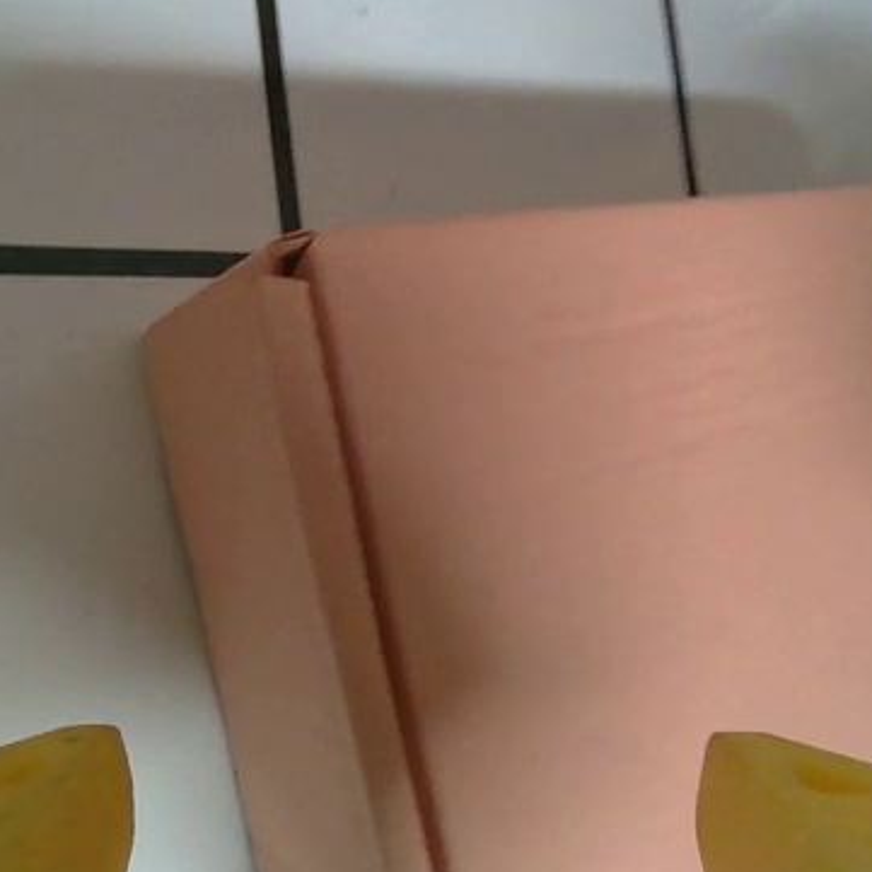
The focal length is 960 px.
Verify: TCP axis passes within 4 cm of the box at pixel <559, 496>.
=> yep
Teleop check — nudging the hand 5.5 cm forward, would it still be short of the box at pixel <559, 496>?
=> nope
